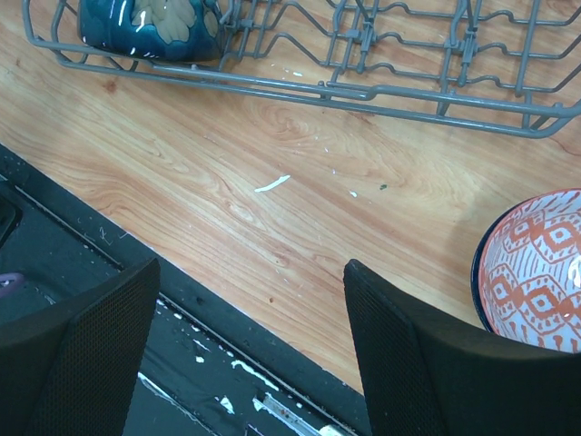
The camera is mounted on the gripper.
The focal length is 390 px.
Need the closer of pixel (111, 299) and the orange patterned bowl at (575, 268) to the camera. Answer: It looks like pixel (111, 299) is nearer.
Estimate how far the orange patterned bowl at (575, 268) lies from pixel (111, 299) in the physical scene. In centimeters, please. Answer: Roughly 30.2cm.
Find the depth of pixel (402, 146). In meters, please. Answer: Roughly 0.339m from the viewpoint.
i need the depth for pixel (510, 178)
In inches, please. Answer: 12.6in or so.
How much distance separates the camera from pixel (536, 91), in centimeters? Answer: Roughly 31.9cm from the viewpoint.
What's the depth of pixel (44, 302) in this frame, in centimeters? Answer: 36.8cm from the camera.
